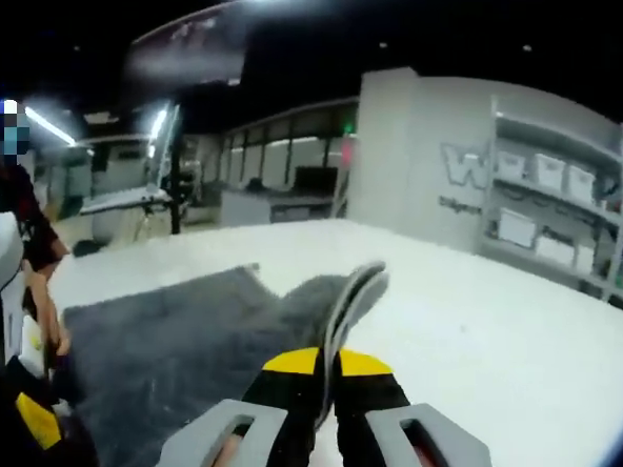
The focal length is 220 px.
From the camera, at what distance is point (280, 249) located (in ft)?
1.830

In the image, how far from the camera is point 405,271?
0.478 m

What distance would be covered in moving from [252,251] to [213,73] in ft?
1.644

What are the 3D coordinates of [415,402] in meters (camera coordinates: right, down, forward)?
(0.093, 0.152, 0.143)

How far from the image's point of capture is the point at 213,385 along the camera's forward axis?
0.148m

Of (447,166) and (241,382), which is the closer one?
(241,382)

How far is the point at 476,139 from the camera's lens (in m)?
1.816

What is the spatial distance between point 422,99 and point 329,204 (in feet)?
5.935

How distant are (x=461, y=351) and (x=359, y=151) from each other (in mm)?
2692

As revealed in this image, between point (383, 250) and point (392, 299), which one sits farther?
point (383, 250)

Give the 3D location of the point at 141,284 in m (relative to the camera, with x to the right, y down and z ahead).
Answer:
(-0.290, 0.080, 0.291)

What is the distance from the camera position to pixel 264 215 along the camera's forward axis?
227.1cm

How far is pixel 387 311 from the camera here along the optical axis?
30.5 centimetres

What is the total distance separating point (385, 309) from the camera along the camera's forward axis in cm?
31.2

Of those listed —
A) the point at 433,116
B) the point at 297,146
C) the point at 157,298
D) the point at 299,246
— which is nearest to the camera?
the point at 157,298

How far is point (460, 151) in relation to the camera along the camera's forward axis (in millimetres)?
1965

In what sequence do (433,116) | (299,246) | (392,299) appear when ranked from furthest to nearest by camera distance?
(433,116), (299,246), (392,299)

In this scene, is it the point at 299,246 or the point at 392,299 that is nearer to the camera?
the point at 392,299

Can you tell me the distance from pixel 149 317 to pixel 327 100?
4.039m

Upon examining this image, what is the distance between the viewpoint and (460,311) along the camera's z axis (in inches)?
11.96

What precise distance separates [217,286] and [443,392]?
0.340 metres

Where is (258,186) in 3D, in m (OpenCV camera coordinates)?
(-0.677, -0.600, 2.751)

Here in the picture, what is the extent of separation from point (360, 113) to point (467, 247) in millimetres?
2078
